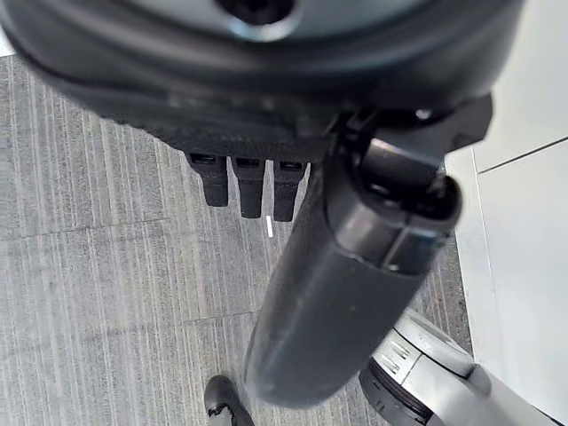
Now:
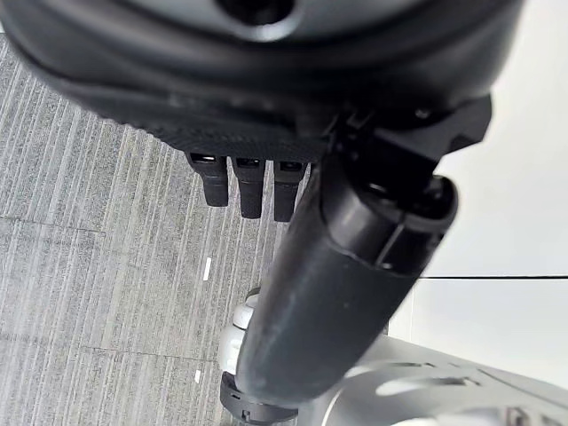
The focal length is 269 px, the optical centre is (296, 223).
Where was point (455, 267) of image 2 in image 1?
[528, 143]
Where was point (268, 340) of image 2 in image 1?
on the gripper
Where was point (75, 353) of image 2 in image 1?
[181, 329]
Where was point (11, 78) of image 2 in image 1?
[29, 98]
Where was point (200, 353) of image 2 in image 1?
hidden
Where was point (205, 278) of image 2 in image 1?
[270, 235]
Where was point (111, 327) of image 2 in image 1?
[204, 299]
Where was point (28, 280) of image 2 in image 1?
[118, 279]
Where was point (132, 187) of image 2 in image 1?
[177, 169]
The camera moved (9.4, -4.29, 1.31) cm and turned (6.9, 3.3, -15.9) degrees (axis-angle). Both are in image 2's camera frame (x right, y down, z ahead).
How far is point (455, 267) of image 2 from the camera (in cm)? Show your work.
Same point in image 1: (528, 143)
Lens distortion: small
Corrected for the turn = (528, 143) rotated by (-6.9, -3.3, 15.9) degrees = (507, 240)
Disparity in x = 507 − 455 = 52 px
Pixels from centre = 507 − 296 = 211 px
Depth = (focal length × move right − pixels from centre × move ahead) ÷ disparity = (269 × 9.4 − 211 × 1.31) ÷ 52 = (2528.6 − 276.41) ÷ 52 = 2252.19 ÷ 52 = 43.3 cm
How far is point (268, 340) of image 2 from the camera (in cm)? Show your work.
Same point in image 1: it moves with the camera, so can't triangulate
Estimated depth ≈ 6.9 cm
